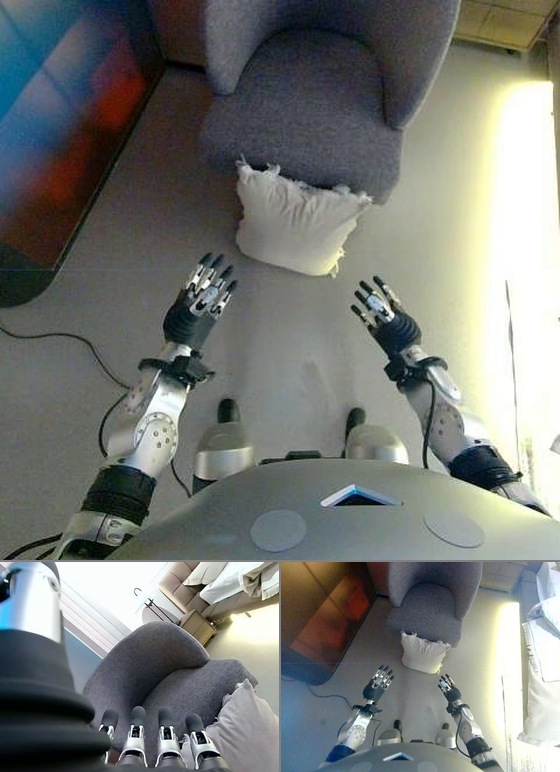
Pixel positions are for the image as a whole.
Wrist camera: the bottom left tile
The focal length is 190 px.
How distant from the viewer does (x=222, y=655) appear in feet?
5.591

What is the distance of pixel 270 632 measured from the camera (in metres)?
1.361

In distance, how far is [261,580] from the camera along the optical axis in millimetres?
1285

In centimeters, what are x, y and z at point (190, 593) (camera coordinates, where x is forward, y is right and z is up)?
(237.6, 64.0, 90.9)

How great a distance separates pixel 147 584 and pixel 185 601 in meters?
0.538

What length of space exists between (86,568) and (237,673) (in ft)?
6.394

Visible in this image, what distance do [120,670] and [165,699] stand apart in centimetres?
43.8

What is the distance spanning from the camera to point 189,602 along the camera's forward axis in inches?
93.49

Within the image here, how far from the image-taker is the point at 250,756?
0.578 m

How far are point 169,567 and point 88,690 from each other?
6.189 ft

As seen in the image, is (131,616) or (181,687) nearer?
(181,687)

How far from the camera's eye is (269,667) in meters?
1.140

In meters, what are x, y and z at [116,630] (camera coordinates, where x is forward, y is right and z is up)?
(2.248, -0.276, 0.439)

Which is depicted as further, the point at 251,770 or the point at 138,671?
the point at 138,671

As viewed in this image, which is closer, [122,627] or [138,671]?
[138,671]

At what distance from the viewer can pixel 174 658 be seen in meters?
1.089

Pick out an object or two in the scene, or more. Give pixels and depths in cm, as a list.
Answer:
- cushion (266, 741): 58.7 cm

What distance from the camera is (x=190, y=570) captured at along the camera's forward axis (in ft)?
7.706
